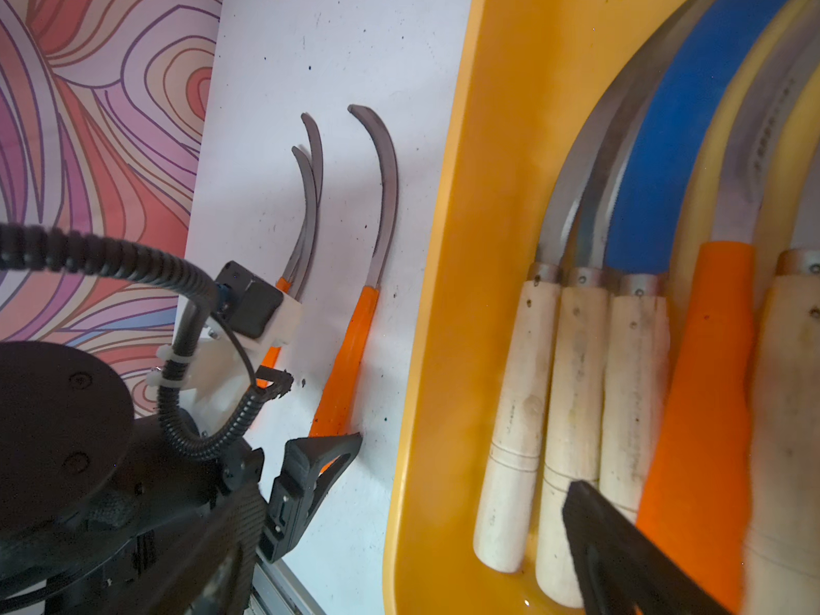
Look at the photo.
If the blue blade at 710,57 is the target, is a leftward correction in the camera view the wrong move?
yes
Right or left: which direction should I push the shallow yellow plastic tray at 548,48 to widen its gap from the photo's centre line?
right
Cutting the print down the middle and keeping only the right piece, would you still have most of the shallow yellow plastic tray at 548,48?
yes
